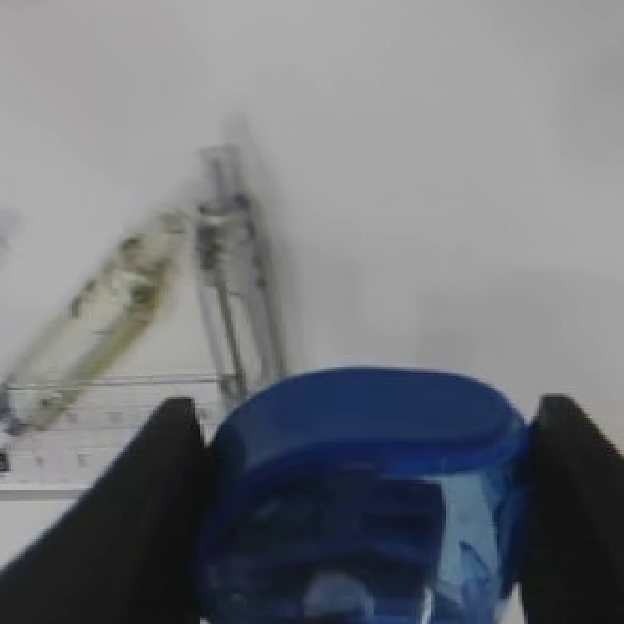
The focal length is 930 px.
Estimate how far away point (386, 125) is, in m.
0.192
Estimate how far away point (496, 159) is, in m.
0.192
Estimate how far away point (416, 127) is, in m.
0.191
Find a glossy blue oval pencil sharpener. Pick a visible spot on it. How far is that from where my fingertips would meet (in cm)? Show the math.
Where the fingertips would meet: at (360, 420), depth ≈ 12.1 cm
Glossy blue oval pencil sharpener: at (358, 554), depth ≈ 10.5 cm
Forward = object depth − fingertip depth = 10.5 − 12.1 = -1.6 cm
Right of the fingertips ≈ 0.0 cm
Down from the fingertips ≈ 1.2 cm
Straight-line distance = √(forward² + right² + down²) = √((-1.6)² + 0.0² + 1.2²) = 2.0 cm
